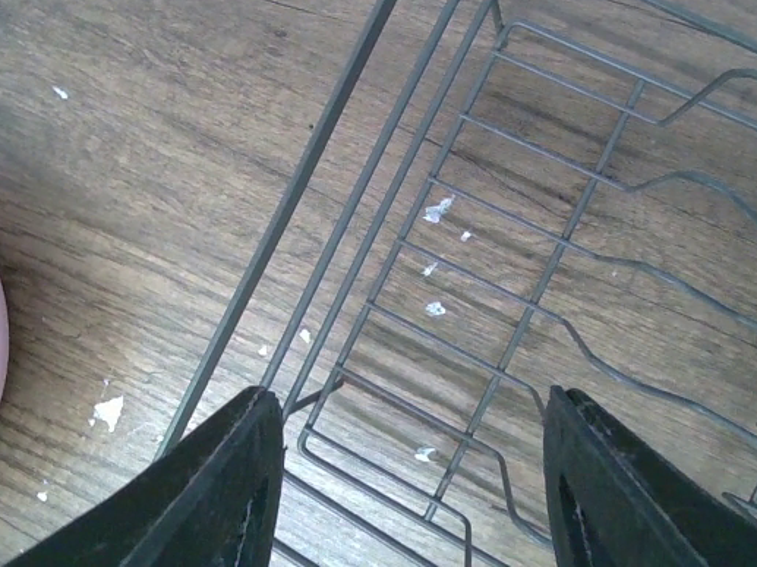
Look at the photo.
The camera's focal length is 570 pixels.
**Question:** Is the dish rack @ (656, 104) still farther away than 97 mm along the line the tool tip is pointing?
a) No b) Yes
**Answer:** b)

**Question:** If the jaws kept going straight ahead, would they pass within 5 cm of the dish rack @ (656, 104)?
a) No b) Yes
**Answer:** a)

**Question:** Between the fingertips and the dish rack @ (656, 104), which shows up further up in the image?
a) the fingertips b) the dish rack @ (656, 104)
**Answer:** b)

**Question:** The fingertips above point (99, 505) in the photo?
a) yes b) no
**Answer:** a)

